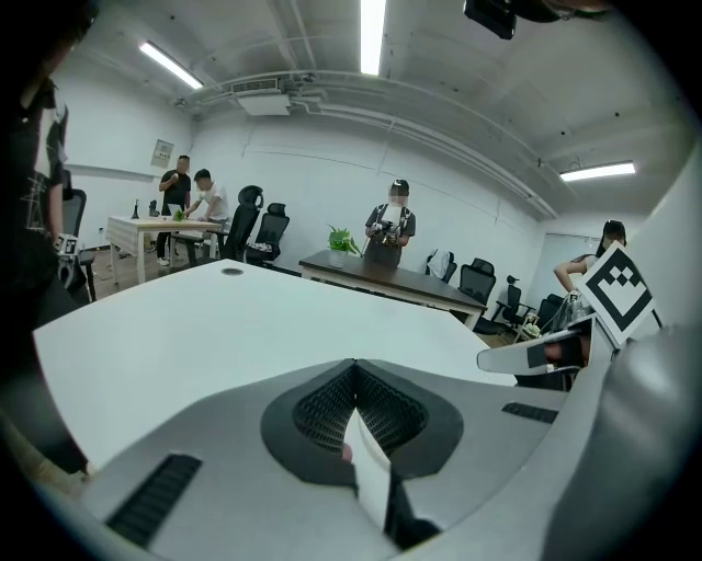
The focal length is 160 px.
**Question:** Is pixel (247, 214) more distant from the camera than 0.6 meters? Answer yes or no.
**Answer:** Yes

**Question:** Could you work out the distance between pixel (336, 136) and pixel (325, 209)?
**Answer:** 1.29 meters

**Question:** Pixel (233, 212) or pixel (467, 333): which one is nearer the camera?
**Answer:** Pixel (467, 333)

**Question:** What distance is pixel (264, 341) from the camera at?
**Answer:** 0.24 meters

